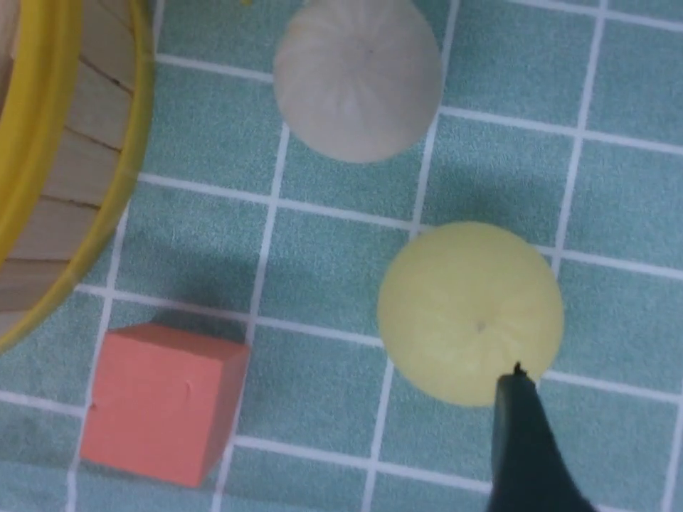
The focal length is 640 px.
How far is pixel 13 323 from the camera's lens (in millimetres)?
209

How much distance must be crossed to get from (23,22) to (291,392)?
0.133 metres

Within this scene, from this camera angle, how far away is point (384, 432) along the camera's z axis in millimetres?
216

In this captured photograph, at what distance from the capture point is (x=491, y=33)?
0.719ft

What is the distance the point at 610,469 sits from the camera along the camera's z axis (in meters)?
0.209

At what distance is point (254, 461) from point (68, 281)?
8.6 centimetres

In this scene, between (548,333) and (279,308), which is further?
(279,308)

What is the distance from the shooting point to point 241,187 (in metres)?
0.225

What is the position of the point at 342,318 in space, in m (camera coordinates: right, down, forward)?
(0.000, 0.021, 0.219)

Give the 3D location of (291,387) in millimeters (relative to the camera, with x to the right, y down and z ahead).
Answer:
(-17, 45, 220)

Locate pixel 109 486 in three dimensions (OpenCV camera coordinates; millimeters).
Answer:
(-79, 79, 223)

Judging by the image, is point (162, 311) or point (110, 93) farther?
point (162, 311)

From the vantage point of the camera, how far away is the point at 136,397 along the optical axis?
0.613 feet

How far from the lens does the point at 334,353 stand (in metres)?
0.219

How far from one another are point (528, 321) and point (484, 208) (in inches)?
1.91

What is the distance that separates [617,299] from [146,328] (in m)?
0.154

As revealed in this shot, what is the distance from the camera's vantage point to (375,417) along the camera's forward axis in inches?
8.53

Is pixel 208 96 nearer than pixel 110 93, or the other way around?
pixel 110 93

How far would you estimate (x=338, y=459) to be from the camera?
0.217 m

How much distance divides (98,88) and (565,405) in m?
0.177

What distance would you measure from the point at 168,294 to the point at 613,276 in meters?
0.151
